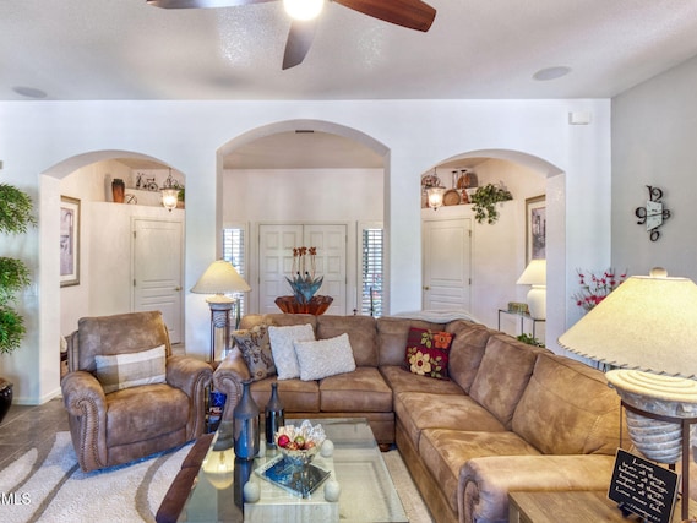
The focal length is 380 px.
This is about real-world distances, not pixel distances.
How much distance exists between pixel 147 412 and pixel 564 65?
4.00m

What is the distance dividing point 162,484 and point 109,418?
1.77 feet

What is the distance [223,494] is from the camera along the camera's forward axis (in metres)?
1.63

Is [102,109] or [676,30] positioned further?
[102,109]

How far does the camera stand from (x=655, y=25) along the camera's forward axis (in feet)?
8.31

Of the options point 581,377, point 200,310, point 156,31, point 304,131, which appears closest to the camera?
point 581,377

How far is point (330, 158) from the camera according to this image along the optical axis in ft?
18.4

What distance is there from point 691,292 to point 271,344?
2565mm

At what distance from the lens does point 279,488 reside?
1.65 m

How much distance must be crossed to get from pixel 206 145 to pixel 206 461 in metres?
2.85

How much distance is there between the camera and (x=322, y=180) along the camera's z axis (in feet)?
20.2

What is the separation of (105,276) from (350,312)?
360cm

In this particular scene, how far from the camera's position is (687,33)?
2.65 m

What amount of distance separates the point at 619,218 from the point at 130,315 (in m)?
4.43

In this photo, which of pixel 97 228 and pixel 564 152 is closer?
pixel 564 152

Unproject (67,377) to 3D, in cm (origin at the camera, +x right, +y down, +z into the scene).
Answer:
(-187, 77, 247)

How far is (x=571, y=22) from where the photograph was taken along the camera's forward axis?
8.15 feet

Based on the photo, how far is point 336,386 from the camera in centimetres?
283

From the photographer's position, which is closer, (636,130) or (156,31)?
(156,31)

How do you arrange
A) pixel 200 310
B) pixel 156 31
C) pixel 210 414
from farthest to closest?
pixel 200 310, pixel 210 414, pixel 156 31

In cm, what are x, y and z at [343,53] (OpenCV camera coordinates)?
(-4, -152, 280)

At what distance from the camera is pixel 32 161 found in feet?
11.7

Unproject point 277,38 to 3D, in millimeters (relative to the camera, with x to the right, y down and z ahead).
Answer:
(-486, -1514, 2585)
